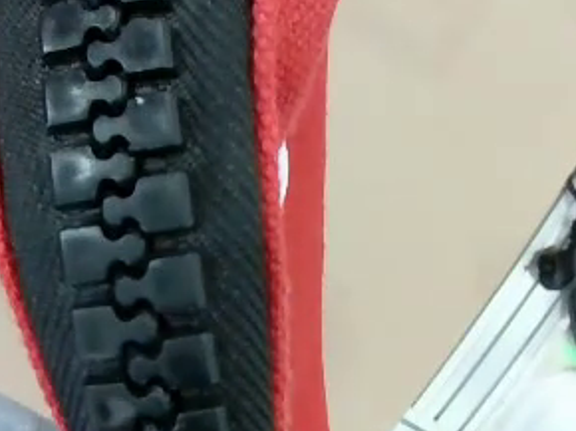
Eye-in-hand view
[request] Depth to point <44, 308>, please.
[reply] Somewhere near 0.068 m.
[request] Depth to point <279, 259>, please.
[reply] Somewhere near 0.070 m.
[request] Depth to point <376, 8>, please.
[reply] Somewhere near 0.427 m.
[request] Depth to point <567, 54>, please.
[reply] Somewhere near 0.449 m.
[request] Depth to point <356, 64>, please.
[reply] Somewhere near 0.433 m.
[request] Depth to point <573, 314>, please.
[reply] Somewhere near 0.621 m.
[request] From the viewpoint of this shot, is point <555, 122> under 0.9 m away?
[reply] Yes
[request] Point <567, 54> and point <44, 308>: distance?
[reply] 0.451 m
